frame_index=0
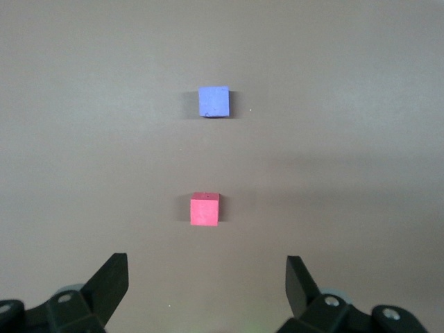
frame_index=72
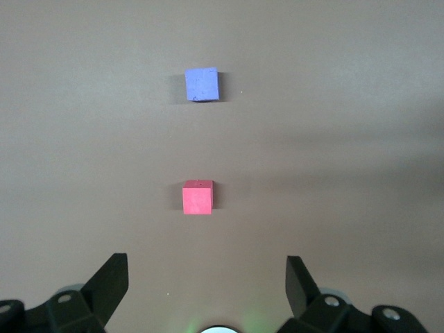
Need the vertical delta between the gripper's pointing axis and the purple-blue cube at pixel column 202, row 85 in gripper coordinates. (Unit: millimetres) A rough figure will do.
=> Up: 193 mm
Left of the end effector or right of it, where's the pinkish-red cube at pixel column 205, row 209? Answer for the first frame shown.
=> Left
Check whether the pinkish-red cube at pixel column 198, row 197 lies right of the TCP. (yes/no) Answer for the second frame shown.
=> No
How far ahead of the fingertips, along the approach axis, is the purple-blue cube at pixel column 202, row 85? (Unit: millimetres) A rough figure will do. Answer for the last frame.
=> 372 mm
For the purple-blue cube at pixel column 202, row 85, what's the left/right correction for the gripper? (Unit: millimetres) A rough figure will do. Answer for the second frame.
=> Left: 33 mm
